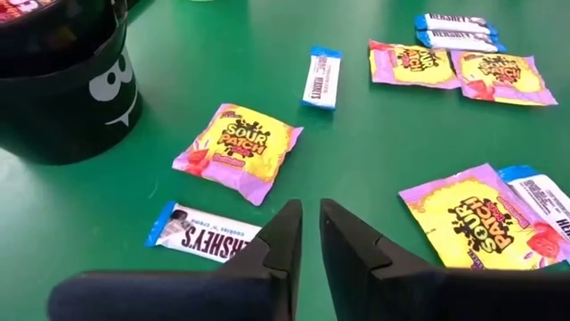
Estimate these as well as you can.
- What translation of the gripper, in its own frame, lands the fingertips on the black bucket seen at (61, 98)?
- Left: 15.1 cm, up: 3.2 cm, forward: 8.4 cm.
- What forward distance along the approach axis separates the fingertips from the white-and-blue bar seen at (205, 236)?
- 6.3 cm.
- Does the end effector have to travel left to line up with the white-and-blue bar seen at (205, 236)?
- Yes.
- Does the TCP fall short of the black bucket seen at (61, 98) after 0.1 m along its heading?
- No.
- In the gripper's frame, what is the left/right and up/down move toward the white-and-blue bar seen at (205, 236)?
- Left: 6.3 cm, down: 5.4 cm.
